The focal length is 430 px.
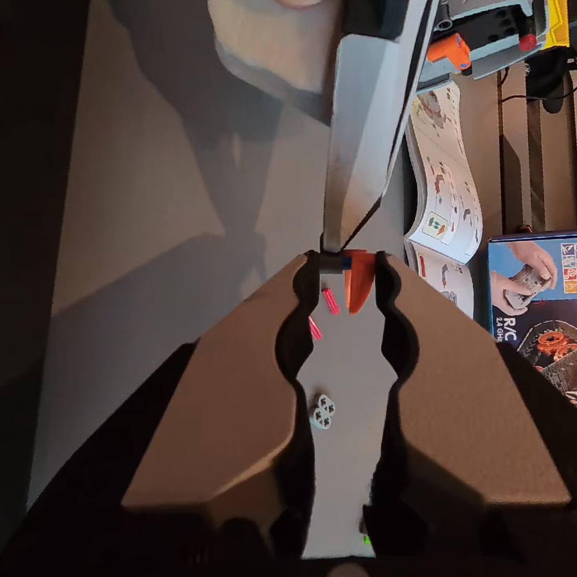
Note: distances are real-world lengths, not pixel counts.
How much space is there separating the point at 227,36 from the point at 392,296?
88mm

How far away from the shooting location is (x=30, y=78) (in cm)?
12.4

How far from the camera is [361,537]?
0.242 m

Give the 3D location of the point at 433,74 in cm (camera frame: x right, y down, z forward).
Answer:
(8.4, -12.0, 23.2)

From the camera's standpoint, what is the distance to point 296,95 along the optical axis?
0.415 feet

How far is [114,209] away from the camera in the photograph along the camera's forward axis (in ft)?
0.516

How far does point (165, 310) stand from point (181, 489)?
105mm

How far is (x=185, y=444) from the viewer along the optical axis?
0.075 meters

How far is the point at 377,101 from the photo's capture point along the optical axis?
11.2 cm

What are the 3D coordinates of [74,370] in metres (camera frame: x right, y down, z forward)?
(-0.064, 0.026, 0.144)

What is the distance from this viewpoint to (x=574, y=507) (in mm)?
56

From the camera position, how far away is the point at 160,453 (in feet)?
0.245

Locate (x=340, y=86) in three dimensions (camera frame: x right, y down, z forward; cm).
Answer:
(1.5, -5.3, 11.3)

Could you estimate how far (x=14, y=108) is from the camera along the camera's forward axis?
0.120 meters

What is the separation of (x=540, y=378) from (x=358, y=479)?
193 millimetres

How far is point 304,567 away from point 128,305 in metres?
0.123
